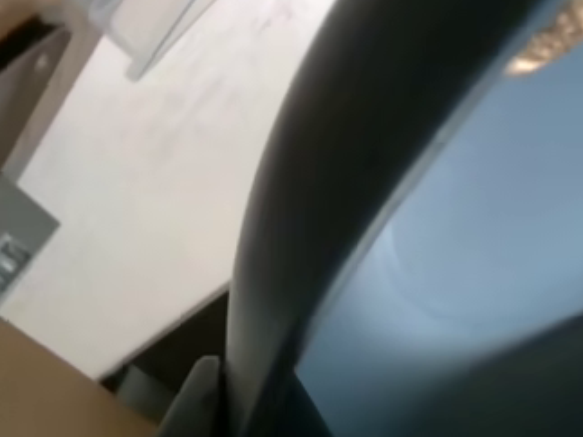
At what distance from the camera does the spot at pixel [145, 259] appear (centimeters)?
94.2 cm
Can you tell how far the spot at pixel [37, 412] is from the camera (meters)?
1.222 m
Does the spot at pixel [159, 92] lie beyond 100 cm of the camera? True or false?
False
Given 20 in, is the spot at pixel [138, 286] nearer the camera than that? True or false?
False
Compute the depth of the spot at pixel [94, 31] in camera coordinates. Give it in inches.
24.1 in
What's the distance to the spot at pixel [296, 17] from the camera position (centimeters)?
59.7 cm
